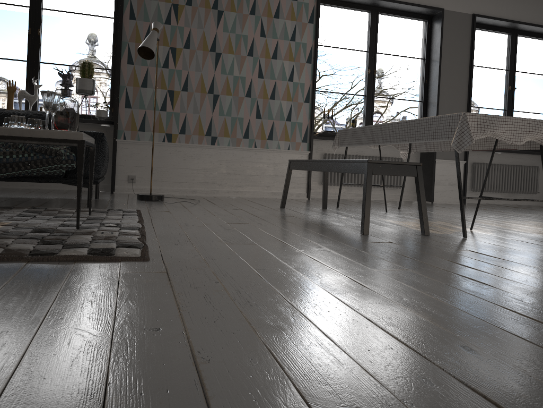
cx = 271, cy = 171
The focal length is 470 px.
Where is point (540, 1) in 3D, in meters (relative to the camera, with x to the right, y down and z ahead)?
(3.89, -2.47, 6.80)

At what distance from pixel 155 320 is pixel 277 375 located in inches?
15.4

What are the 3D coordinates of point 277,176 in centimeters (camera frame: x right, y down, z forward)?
(7, 6, 573)

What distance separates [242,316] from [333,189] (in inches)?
203

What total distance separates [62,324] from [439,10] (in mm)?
6414

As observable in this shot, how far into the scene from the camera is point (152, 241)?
2.22m

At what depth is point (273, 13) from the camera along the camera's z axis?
5.67m

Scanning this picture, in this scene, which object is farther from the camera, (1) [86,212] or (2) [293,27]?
(2) [293,27]

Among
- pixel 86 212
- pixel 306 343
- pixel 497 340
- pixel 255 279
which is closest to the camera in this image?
pixel 306 343

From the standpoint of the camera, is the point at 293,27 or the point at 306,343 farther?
the point at 293,27

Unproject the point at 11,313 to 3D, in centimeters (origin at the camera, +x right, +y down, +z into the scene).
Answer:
(-62, 34, 112)

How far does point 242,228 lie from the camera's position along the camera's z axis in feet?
9.32

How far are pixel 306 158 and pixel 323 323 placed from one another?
470 centimetres

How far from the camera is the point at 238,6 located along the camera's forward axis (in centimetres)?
555

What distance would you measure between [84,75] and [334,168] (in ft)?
10.4

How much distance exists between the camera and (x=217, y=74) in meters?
5.50

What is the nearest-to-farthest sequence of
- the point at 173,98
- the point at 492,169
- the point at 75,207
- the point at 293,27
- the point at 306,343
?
the point at 306,343 → the point at 75,207 → the point at 173,98 → the point at 293,27 → the point at 492,169

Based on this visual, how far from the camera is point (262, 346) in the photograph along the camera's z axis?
995mm

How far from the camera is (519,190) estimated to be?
23.0ft

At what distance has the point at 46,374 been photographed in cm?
82

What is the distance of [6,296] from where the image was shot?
49.5 inches

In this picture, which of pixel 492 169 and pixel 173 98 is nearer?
pixel 173 98

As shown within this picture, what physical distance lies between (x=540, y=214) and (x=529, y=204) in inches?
83.4
